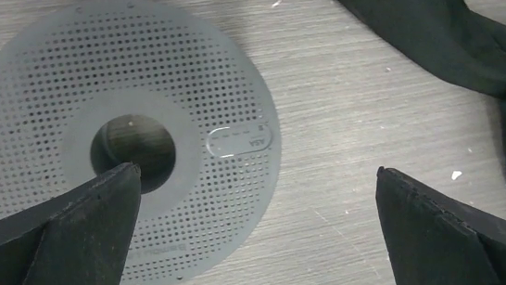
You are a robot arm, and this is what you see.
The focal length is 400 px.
<question>How far does the TCP still need to travel forward to reach the level of the perforated flange?</question>
<answer>109 mm</answer>
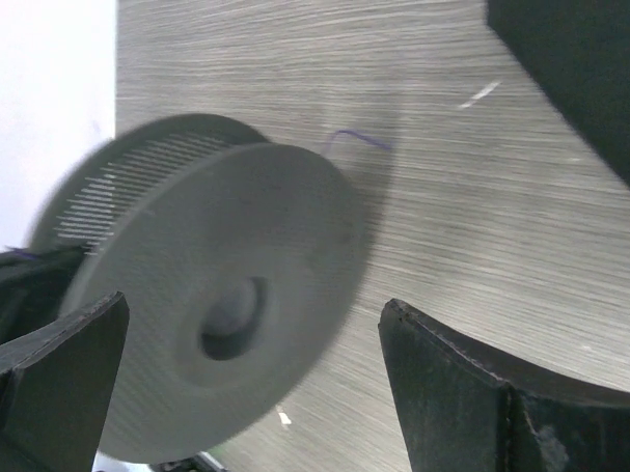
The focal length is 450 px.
<question>How far does the TCP still need to travel forward to reach the level of the dark grey two-flanged reel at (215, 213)?</question>
<answer>61 mm</answer>
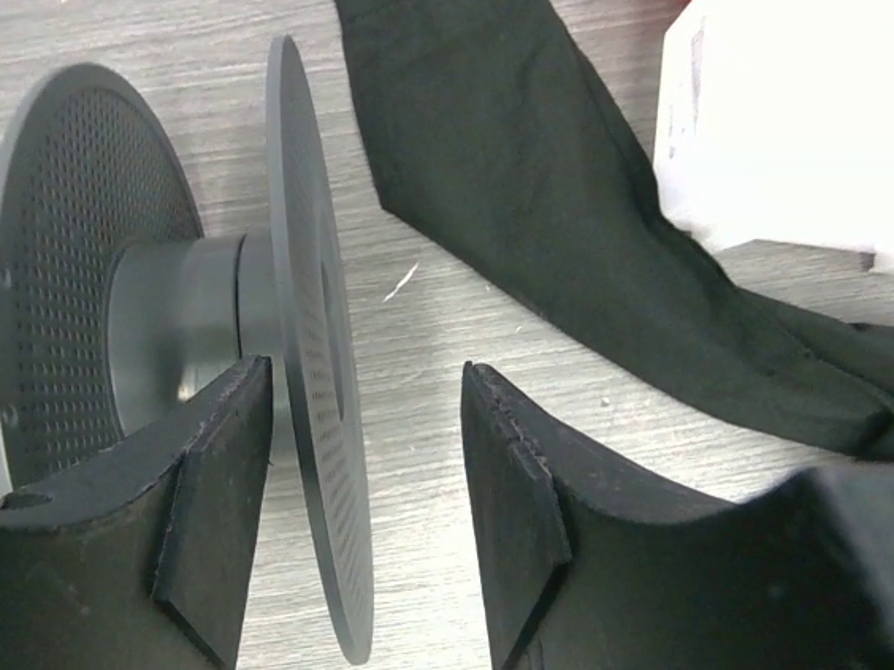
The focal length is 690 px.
<question>How far does the TCP still need to travel forward to reach the level of the dark grey two-flanged reel?</question>
<answer>44 mm</answer>
